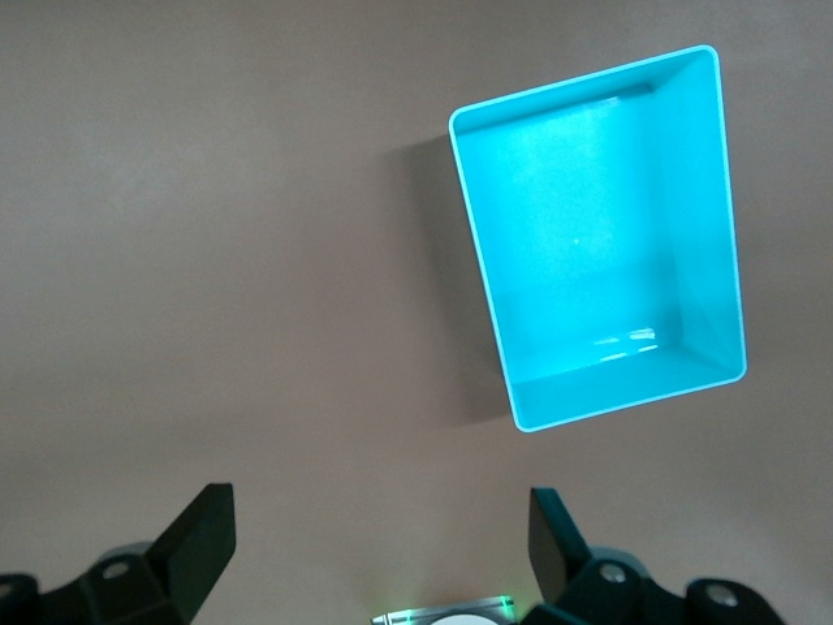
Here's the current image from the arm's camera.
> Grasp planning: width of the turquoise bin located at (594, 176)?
252 mm.
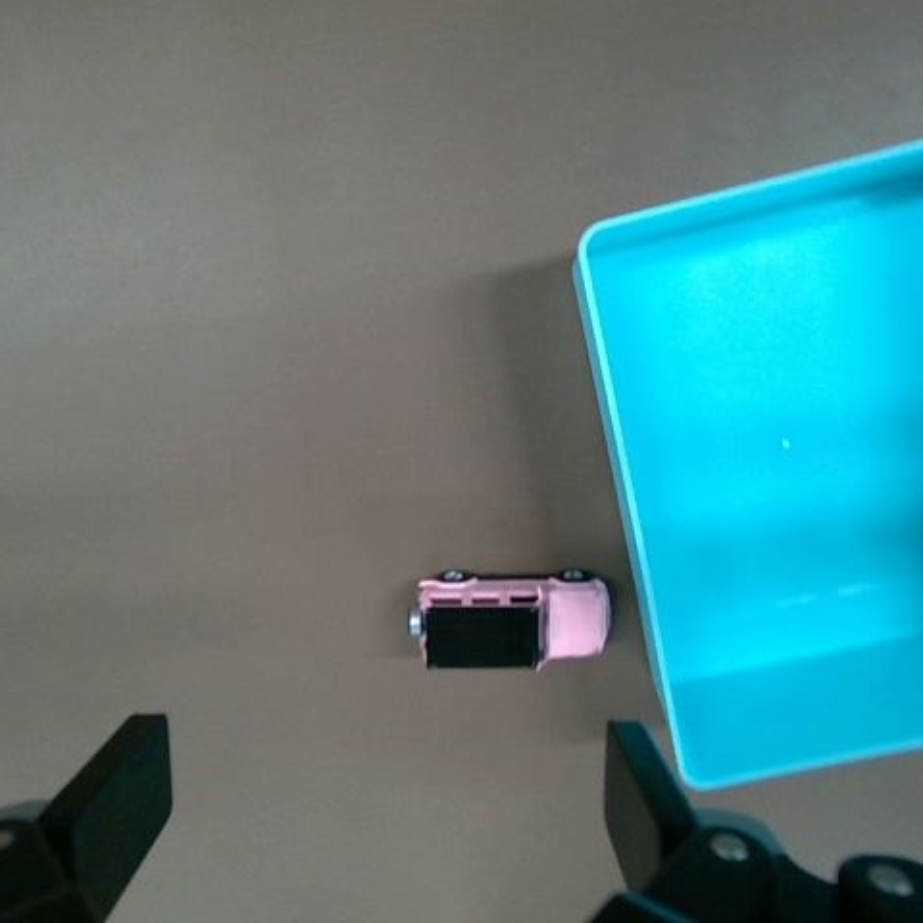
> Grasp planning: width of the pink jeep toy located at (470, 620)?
58 mm.
